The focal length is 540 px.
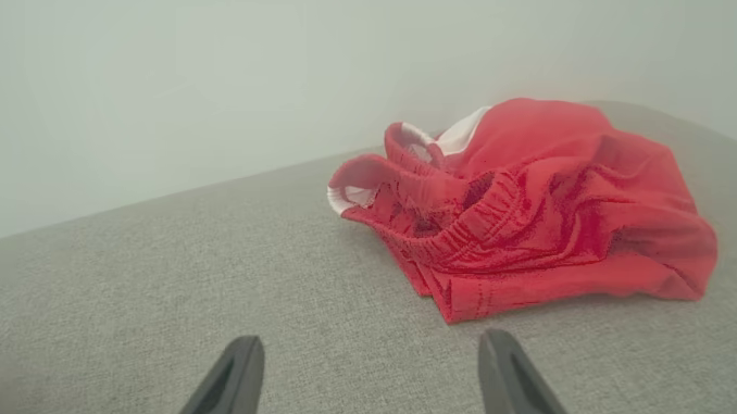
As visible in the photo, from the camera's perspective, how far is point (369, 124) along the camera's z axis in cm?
66.5

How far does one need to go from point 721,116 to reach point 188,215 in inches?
27.38

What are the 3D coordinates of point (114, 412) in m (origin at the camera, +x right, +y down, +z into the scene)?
(-0.114, 0.091, 0.226)

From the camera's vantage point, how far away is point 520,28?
65.5 centimetres

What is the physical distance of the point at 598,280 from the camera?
0.240 meters

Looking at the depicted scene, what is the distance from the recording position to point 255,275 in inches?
12.13

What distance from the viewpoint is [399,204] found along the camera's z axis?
0.997 feet

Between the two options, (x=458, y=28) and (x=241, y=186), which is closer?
(x=241, y=186)

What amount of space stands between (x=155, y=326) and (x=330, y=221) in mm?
131

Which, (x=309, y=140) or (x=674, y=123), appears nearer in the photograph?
(x=674, y=123)

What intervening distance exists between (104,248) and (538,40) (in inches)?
20.66

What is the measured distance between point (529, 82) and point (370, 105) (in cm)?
19.5

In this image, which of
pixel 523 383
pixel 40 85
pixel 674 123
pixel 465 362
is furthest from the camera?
pixel 40 85

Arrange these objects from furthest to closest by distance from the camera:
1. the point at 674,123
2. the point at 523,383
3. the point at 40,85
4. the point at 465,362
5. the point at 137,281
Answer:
the point at 40,85, the point at 674,123, the point at 137,281, the point at 465,362, the point at 523,383

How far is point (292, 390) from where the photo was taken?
22.3 cm

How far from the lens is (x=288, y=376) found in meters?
0.230

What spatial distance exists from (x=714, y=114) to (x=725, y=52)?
77mm

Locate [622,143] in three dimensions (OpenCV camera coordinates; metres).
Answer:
(0.125, -0.030, 0.275)

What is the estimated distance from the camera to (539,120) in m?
0.312

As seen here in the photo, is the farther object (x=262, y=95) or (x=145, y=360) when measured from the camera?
(x=262, y=95)

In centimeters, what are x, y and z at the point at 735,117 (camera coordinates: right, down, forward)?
(48.8, -11.8, 74.3)

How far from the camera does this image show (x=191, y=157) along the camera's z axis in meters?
0.645

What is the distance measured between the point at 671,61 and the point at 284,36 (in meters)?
0.470
